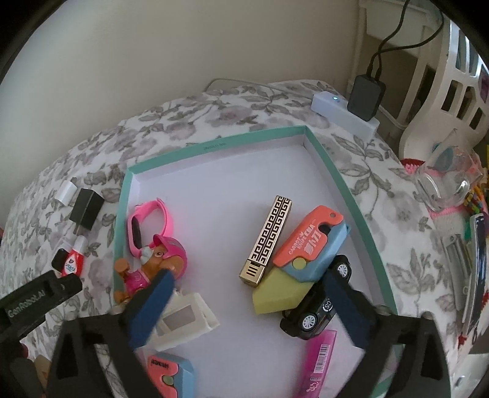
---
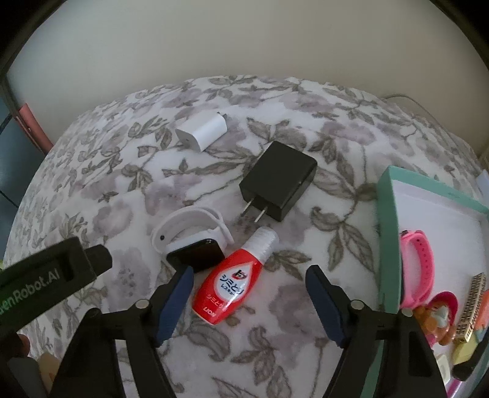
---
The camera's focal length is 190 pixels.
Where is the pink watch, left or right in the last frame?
right
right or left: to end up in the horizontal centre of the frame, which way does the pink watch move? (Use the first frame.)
right
